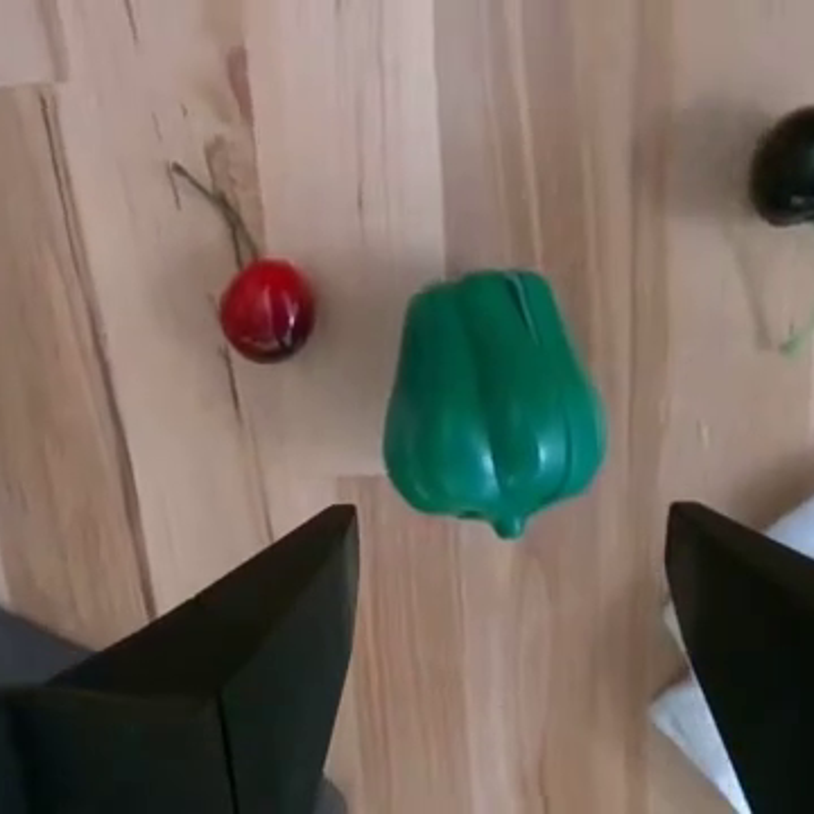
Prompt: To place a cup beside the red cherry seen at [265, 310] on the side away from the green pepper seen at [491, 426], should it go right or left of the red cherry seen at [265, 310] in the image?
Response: left

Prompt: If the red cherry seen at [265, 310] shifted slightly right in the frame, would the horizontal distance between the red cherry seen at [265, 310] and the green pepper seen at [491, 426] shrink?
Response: yes

